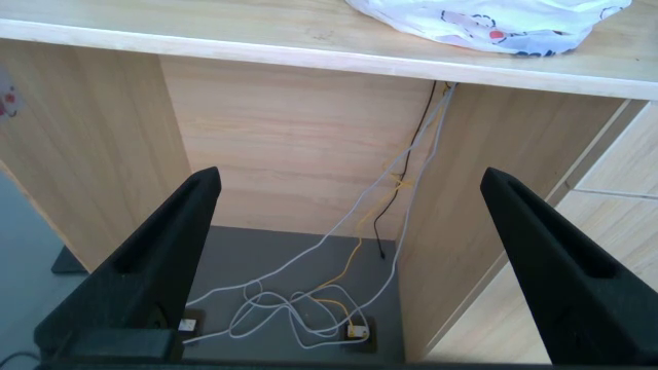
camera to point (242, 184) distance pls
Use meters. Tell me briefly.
Along the camera's viewing axis, point (242, 184) is 1.166 m out.
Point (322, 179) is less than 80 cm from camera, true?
no
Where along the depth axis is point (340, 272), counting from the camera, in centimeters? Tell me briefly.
The range from the camera to point (340, 272) is 122.9 cm.
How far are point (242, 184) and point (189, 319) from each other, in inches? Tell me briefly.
The distance of point (242, 184) from point (189, 319) is about 18.7 in.
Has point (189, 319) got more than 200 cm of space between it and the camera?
no
